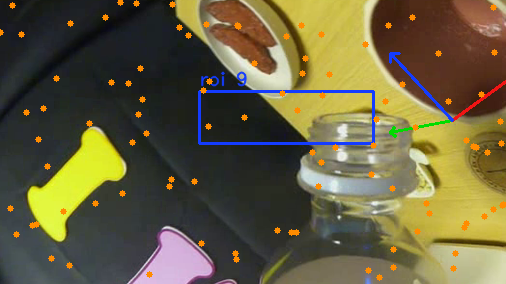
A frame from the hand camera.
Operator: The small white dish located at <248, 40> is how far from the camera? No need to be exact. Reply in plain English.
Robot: I'd say 44 cm.
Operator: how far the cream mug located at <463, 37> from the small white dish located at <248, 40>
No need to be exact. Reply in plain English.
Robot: Looks like 32 cm.
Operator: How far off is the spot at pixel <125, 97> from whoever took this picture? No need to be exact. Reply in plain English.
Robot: About 76 cm.
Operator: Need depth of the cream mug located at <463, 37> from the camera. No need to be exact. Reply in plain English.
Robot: I'd say 17 cm.
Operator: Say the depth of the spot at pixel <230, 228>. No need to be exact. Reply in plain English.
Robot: About 66 cm from the camera.
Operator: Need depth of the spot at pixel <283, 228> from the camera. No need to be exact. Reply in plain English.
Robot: It's about 65 cm away.
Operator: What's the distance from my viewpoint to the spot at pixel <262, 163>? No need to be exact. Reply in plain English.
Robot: Approximately 69 cm.
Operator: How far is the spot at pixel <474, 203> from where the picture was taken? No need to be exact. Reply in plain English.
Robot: 32 cm or so.
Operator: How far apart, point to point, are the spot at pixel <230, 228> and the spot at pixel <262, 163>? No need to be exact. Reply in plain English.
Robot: Roughly 17 cm in a straight line.
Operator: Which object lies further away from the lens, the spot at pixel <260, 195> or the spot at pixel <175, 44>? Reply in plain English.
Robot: The spot at pixel <175, 44>.
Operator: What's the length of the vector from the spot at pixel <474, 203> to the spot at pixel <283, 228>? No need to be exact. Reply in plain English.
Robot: Around 41 cm, point to point.
